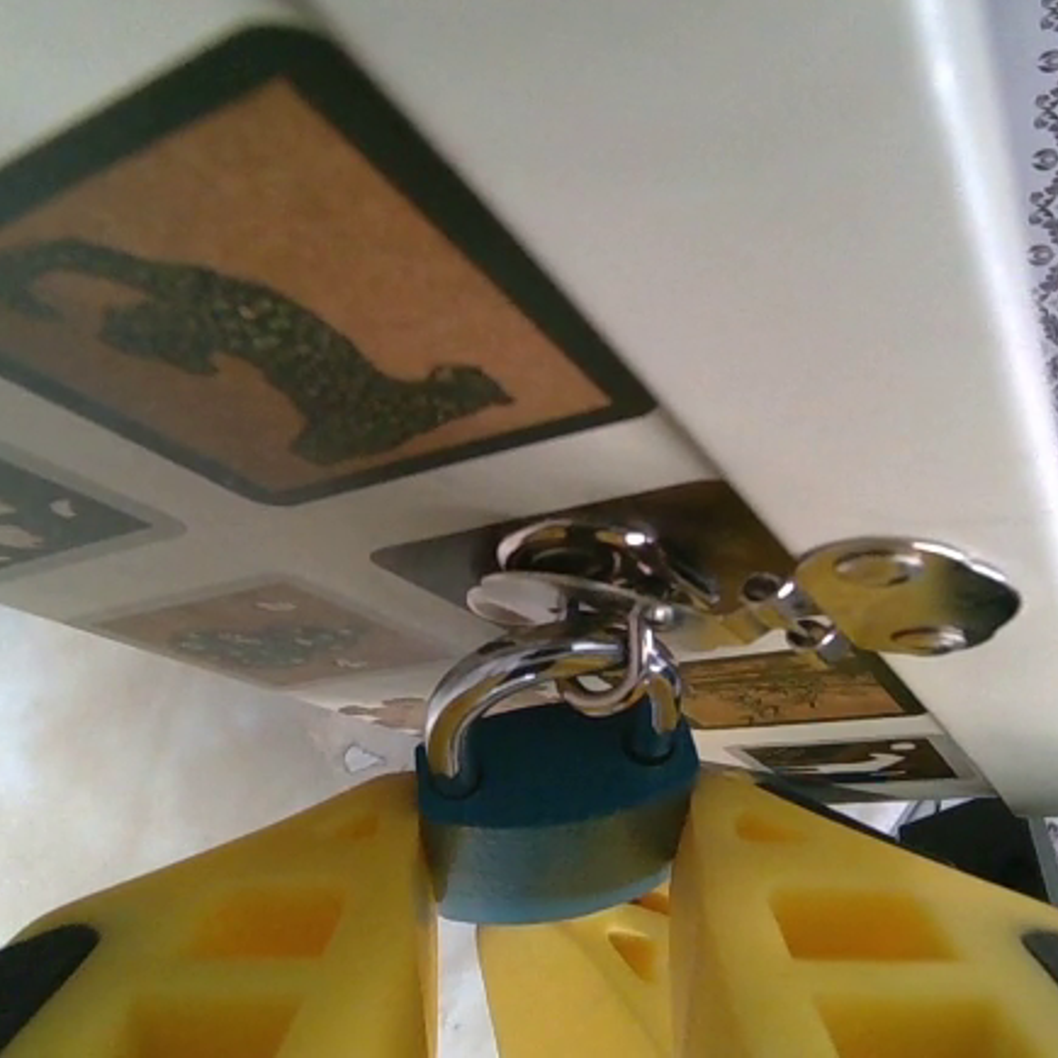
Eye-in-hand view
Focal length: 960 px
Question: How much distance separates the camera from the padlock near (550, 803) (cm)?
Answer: 8.3 cm

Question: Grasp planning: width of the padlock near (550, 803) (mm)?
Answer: 26 mm

